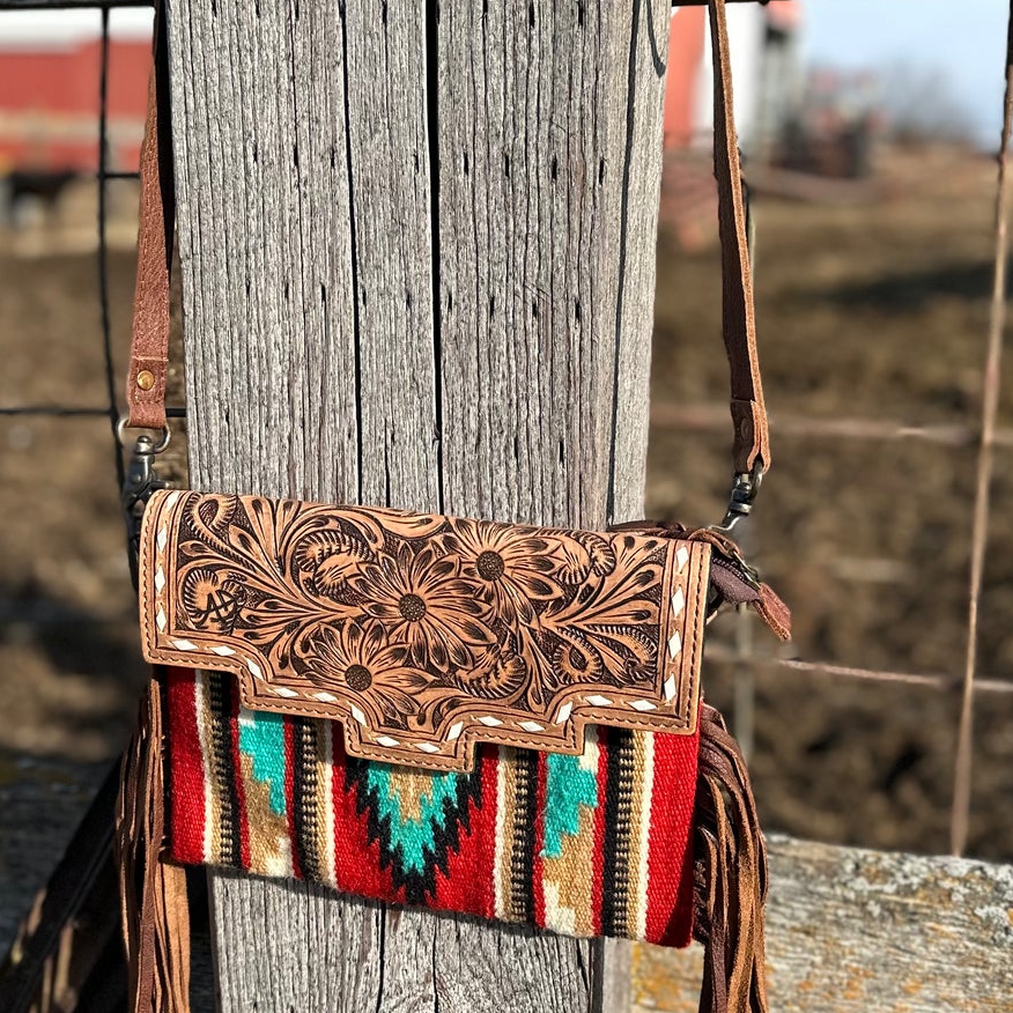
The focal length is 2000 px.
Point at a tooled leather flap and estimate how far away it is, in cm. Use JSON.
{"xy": [424, 623], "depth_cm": 81.2}
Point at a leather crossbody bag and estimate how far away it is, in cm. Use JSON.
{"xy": [463, 715], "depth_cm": 81.3}
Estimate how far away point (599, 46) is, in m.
0.786
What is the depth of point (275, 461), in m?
0.875
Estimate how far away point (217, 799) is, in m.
0.881
